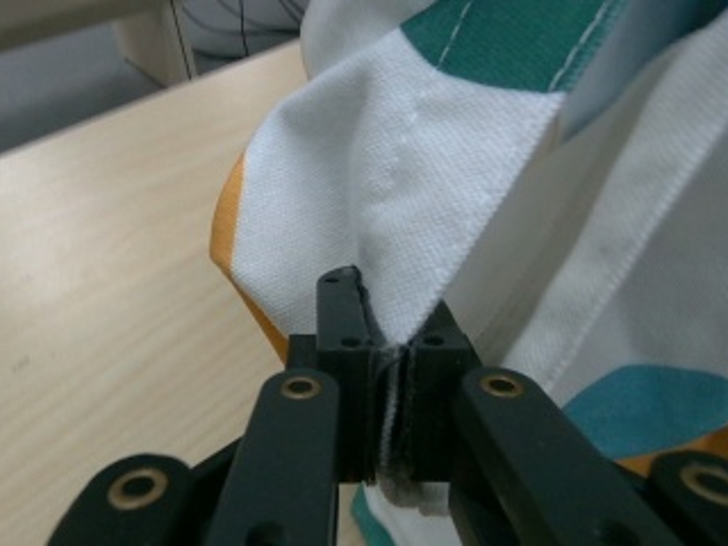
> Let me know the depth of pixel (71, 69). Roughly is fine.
192 cm
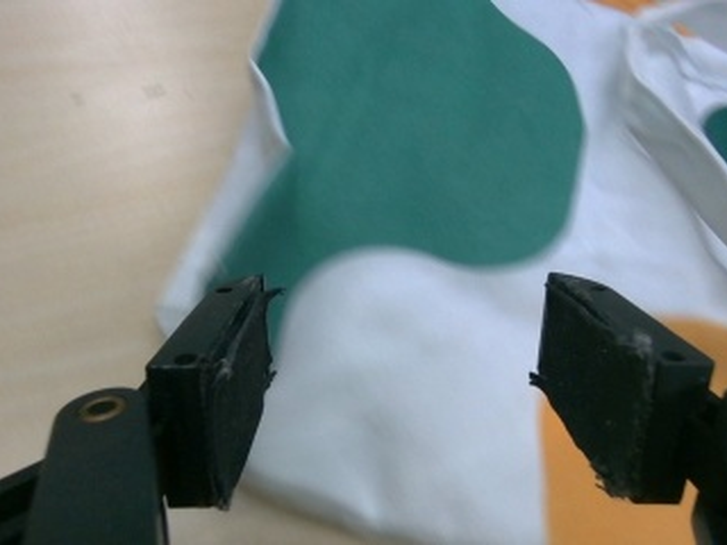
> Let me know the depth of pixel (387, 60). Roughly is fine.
27 cm
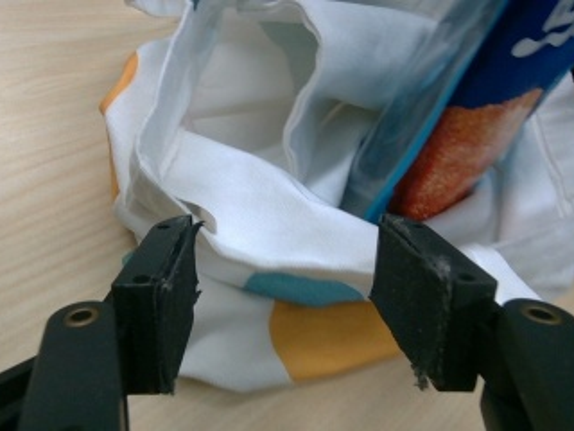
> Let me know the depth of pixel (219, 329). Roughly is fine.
17 cm
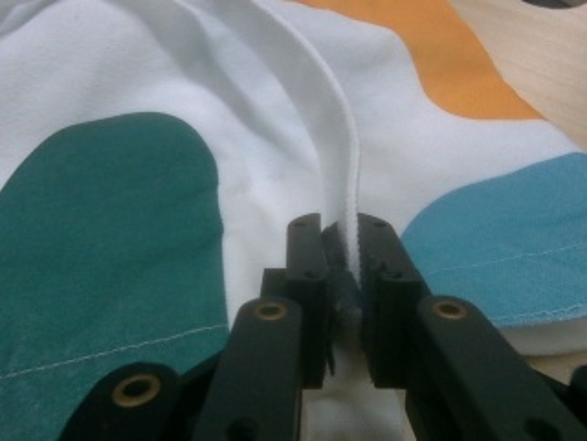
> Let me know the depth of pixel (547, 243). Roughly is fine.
15 cm
